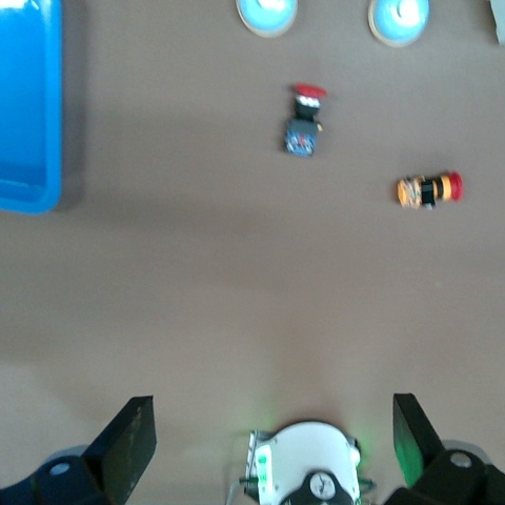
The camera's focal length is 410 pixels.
Quick one: in the hand's frame, is the blue bell at (397, 21) up or down from the tool line, and how far, in cm? Reply in plain English.
Answer: Offset is 27.5 centimetres up.
Exercise: find the lateral displacement from the fingertips to the blue bell at (397, 21). In cm, please. Reply in plain English.
Answer: Roughly 11.7 centimetres right for the blue bell at (397, 21).
How far does the hand need to go straight ahead to be even with the blue bell at (397, 21), in cm? Reply in plain English.
Answer: About 29.9 centimetres.
